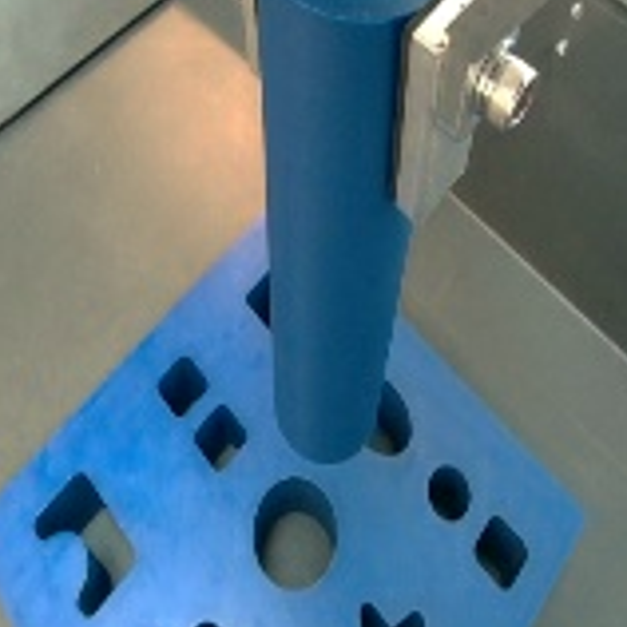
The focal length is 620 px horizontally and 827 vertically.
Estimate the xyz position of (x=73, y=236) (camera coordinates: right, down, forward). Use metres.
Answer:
(-0.178, -0.043, 0.458)

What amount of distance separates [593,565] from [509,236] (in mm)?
174

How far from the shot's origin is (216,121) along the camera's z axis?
50.2cm

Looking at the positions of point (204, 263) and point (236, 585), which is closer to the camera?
point (236, 585)

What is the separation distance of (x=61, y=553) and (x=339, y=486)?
144mm

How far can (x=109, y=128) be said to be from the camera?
0.50 metres

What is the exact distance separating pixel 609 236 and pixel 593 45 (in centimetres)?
10.3

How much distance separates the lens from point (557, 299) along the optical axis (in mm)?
441

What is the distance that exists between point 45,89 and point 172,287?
0.19 meters

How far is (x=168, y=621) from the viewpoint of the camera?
312 mm

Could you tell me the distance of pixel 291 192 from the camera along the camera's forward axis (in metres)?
0.14

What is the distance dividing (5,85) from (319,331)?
1.419 feet

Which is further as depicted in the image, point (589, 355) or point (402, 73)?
point (589, 355)

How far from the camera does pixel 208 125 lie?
50.1 centimetres

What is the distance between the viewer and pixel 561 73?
0.34 meters

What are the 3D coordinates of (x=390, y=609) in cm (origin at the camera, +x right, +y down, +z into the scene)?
(3.8, 10.9, 31.5)

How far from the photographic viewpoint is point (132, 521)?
0.33 metres

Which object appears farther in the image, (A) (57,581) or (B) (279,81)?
(A) (57,581)

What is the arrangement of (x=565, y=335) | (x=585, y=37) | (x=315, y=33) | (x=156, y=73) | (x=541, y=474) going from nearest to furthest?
(x=315, y=33)
(x=585, y=37)
(x=541, y=474)
(x=565, y=335)
(x=156, y=73)

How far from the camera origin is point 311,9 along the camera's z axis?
10.8cm

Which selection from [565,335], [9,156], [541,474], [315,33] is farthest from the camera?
[9,156]

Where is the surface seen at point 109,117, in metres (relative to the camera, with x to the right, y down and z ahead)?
(-0.169, -0.122, 0.502)

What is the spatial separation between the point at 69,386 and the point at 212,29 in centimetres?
27.0
